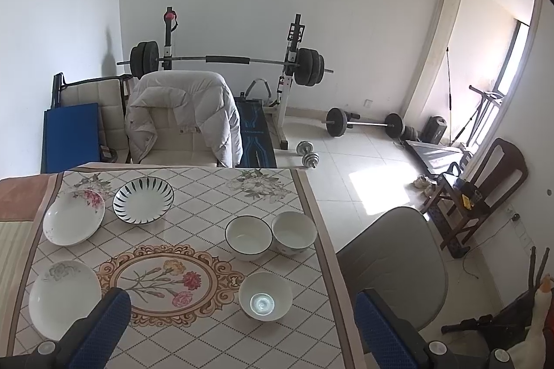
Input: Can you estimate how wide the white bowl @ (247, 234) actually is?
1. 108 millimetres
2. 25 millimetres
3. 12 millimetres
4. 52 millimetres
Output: 1
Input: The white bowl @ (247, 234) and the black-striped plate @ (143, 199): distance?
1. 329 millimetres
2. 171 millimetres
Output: 1
